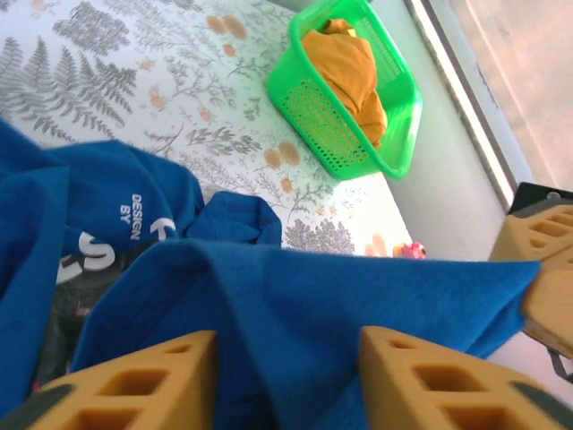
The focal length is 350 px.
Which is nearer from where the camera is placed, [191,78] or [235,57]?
[191,78]

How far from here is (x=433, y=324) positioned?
0.313ft

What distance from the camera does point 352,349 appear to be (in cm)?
9.1

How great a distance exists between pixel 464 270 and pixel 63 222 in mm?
230

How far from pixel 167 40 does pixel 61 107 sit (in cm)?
16.7

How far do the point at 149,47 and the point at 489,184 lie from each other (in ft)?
2.124

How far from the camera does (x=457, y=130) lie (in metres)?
0.710

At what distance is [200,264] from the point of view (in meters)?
0.097

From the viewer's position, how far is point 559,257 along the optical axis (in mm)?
104

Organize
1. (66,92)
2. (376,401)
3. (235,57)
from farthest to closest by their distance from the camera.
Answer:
(235,57), (66,92), (376,401)

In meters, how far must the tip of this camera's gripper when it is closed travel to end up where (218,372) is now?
0.023

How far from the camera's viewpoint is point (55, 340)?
0.217 m

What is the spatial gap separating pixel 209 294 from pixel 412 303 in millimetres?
56

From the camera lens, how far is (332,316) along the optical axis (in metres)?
0.090

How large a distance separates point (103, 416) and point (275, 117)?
0.474m

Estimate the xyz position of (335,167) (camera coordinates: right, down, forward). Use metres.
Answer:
(0.079, -0.071, 0.528)

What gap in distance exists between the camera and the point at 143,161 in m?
0.311

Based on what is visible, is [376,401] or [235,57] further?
[235,57]

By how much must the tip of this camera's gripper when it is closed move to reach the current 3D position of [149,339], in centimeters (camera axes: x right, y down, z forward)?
(-4.2, 0.3, 1.2)

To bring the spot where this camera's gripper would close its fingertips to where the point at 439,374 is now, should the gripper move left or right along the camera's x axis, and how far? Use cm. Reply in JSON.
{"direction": "right", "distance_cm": 3.0}

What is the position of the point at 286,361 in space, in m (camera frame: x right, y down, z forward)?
(0.001, 0.036, 0.087)

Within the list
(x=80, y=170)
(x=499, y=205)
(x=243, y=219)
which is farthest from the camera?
(x=499, y=205)

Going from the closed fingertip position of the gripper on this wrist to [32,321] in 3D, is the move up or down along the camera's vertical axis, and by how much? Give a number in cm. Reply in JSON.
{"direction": "down", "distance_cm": 2.8}

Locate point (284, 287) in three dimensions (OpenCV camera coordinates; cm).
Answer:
(0.0, 1.8, 9.0)

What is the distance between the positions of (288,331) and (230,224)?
0.271 meters

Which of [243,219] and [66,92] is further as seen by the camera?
[243,219]

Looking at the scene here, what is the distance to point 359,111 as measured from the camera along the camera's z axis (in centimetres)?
56.4
